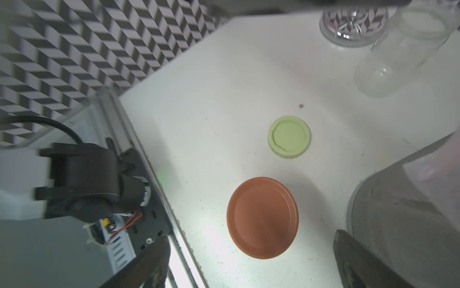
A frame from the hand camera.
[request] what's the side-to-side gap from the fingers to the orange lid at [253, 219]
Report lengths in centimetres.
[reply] 1.1 cm to the right
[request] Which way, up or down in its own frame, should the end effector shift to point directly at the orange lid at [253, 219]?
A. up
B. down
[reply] B
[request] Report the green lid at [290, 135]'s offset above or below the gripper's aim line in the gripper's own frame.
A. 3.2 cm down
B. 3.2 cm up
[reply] A
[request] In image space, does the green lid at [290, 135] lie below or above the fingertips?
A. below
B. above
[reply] B
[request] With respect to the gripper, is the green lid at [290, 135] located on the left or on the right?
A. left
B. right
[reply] B
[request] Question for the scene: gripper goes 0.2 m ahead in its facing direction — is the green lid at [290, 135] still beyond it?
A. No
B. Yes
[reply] B
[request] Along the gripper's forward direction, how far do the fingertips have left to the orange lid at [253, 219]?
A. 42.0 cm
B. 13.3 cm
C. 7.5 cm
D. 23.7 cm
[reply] C
